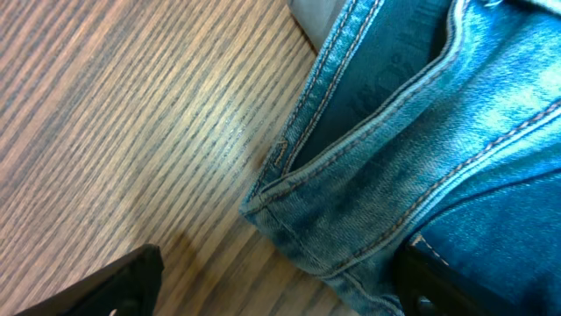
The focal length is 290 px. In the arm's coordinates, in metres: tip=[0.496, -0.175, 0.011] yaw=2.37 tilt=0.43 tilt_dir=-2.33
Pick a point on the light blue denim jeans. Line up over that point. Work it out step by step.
Light blue denim jeans: pixel (412, 175)
Spot straight below the gripper: (277, 244)
Offset right in the picture: about 0.036 m
Offset up in the picture: about 0.031 m
Picture right, in the arm's axes = (cos(yaw), sin(yaw)) = (cos(2.37), sin(2.37)) = (-0.717, 0.697)
Picture up, in the arm's axes = (-sin(yaw), cos(yaw)) = (-0.697, -0.717)
Move = offset right * picture right + offset up * picture up = 0.036 * (-0.717, 0.697) + 0.031 * (-0.697, -0.717) = (-0.047, 0.003) m
Target = tip + move = (0.496, -0.175) + (-0.047, 0.003) = (0.449, -0.172) m
Length of the move = sqrt((-0.047)^2 + 0.003^2) = 0.047 m
Already lined up (within 0.02 m)? 0.047 >= 0.02, so no
